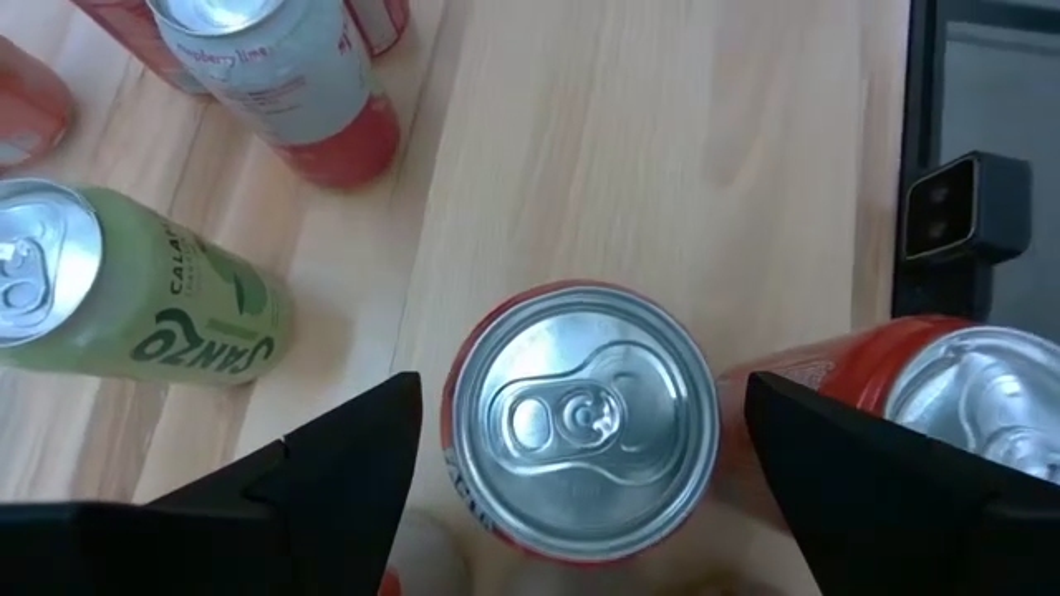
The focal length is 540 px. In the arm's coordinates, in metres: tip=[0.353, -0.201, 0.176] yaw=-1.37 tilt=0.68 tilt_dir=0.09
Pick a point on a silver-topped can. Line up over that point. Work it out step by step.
Silver-topped can: at (583, 419)
Where the gripper would land: (584, 399)
Gap right in the image ≈ -0.002 m
Gap up in the image ≈ -0.005 m
Image right, in the arm's axes = (cos(yaw), sin(yaw)) = (cos(-1.37), sin(-1.37)) = (0.199, -0.980)
Image up, in the arm's axes = (-sin(yaw), cos(yaw)) = (0.980, 0.199)
Move = gap right * image right + gap up * image up = -0.002 * (0.199, -0.980) + (-0.005) * (0.980, 0.199) = (-0.005, 0.001) m
Target = tip + move = (0.353, -0.201) + (-0.005, 0.001) = (0.348, -0.200) m
Length of the move = sqrt((-0.005)^2 + 0.001^2) = 0.005 m
Lined up before moving (within 0.02 m)? 0.005 < 0.02, so yes
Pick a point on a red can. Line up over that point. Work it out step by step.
Red can: at (35, 93)
Where the gripper would land: (584, 399)
Gap right in the image ≈ -0.264 m
Gap up in the image ≈ 0.180 m
Image right, in the arm's axes = (cos(yaw), sin(yaw)) = (cos(-1.37), sin(-1.37)) = (0.199, -0.980)
Image up, in the arm's axes = (-sin(yaw), cos(yaw)) = (0.980, 0.199)
Move = gap right * image right + gap up * image up = -0.264 * (0.199, -0.980) + 0.180 * (0.980, 0.199) = (0.124, 0.295) m
Target = tip + move = (0.353, -0.201) + (0.124, 0.295) = (0.477, 0.094) m
Length of the move = sqrt(0.124^2 + 0.295^2) = 0.320 m
Lined up before moving (within 0.02 m)? 0.320 >= 0.02, so no
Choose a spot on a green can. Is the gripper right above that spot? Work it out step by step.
Green can: at (134, 303)
Where the gripper would land: (584, 399)
Gap right in the image ≈ -0.136 m
Gap up in the image ≈ 0.039 m
Image right, in the arm's axes = (cos(yaw), sin(yaw)) = (cos(-1.37), sin(-1.37)) = (0.199, -0.980)
Image up, in the arm's axes = (-sin(yaw), cos(yaw)) = (0.980, 0.199)
Move = gap right * image right + gap up * image up = -0.136 * (0.199, -0.980) + 0.039 * (0.980, 0.199) = (0.011, 0.141) m
Target = tip + move = (0.353, -0.201) + (0.011, 0.141) = (0.364, -0.060) m
Length of the move = sqrt(0.011^2 + 0.141^2) = 0.141 m
Lined up (within 0.02 m)? 0.141 >= 0.02, so no
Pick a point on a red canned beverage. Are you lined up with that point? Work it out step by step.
Red canned beverage: at (270, 50)
Where the gripper would land: (584, 399)
Gap right in the image ≈ -0.104 m
Gap up in the image ≈ 0.135 m
Image right, in the arm's axes = (cos(yaw), sin(yaw)) = (cos(-1.37), sin(-1.37)) = (0.199, -0.980)
Image up, in the arm's axes = (-sin(yaw), cos(yaw)) = (0.980, 0.199)
Move = gap right * image right + gap up * image up = -0.104 * (0.199, -0.980) + 0.135 * (0.980, 0.199) = (0.112, 0.129) m
Target = tip + move = (0.353, -0.201) + (0.112, 0.129) = (0.465, -0.072) m
Length of the move = sqrt(0.112^2 + 0.129^2) = 0.171 m
Lined up (within 0.02 m)? 0.171 >= 0.02, so no
